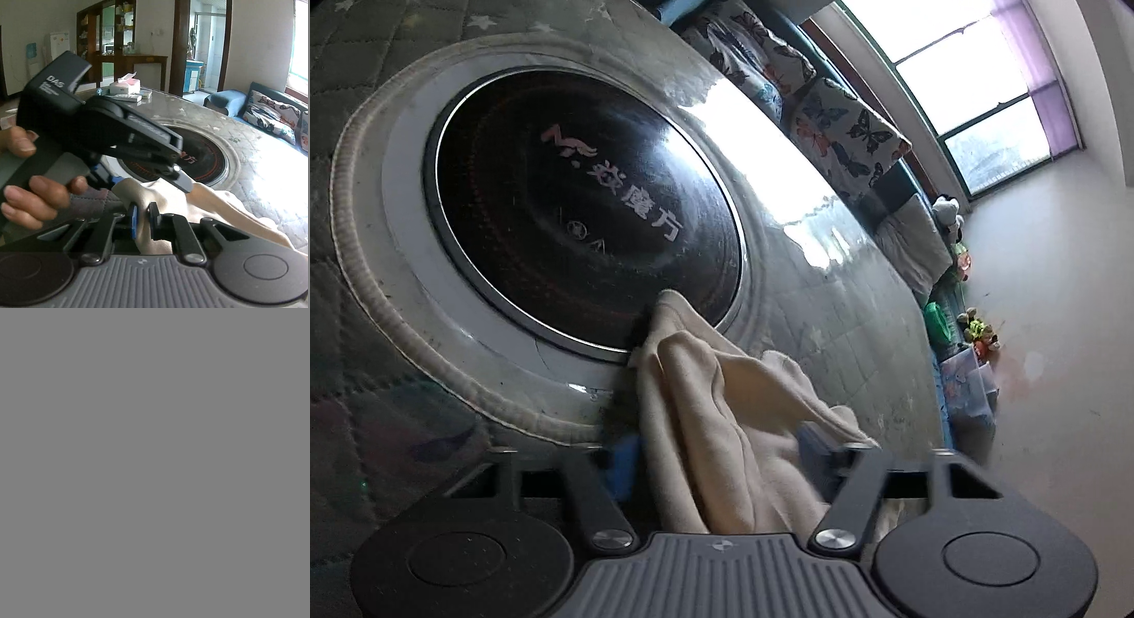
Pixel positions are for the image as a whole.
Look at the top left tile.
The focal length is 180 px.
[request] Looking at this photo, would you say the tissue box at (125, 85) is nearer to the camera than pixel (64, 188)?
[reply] No.
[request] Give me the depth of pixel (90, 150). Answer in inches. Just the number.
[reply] 5.7
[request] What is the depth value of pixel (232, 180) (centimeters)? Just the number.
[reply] 29.5
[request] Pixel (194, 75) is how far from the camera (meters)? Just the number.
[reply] 3.218
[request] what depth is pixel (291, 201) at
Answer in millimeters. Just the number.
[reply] 248
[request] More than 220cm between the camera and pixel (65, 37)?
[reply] Yes.
